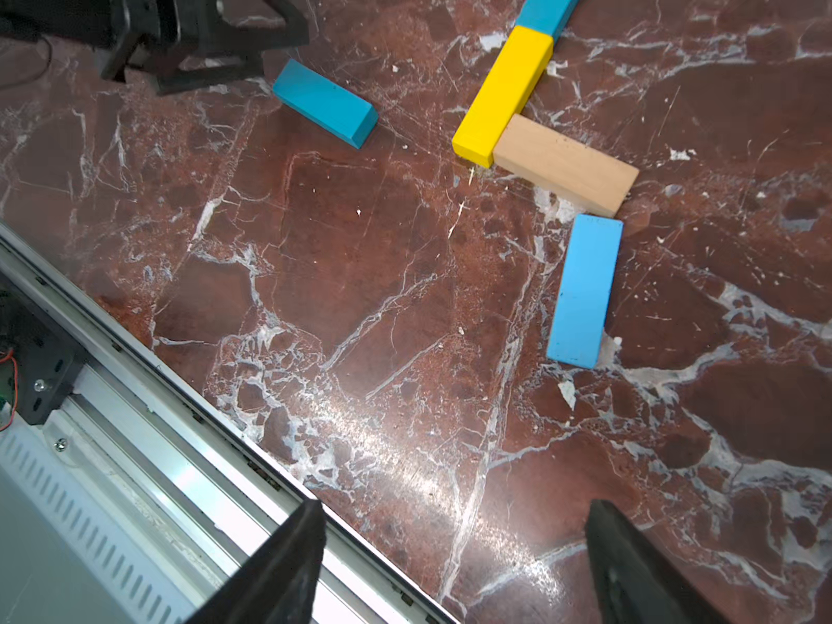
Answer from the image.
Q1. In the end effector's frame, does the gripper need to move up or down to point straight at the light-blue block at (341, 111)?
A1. up

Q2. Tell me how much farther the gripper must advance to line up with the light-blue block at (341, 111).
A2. 241 millimetres

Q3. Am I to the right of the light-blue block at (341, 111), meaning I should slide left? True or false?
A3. true

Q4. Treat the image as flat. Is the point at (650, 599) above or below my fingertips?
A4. below

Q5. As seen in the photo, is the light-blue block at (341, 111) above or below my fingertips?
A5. above

